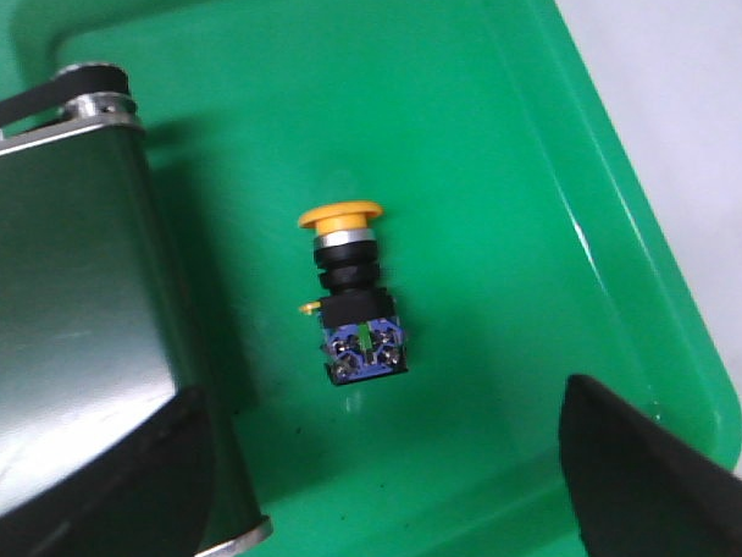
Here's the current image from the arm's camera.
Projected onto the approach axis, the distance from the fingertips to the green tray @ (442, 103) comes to 22 cm.
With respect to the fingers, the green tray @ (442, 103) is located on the right.
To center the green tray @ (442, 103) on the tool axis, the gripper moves 3 cm to the right and 4 cm up.
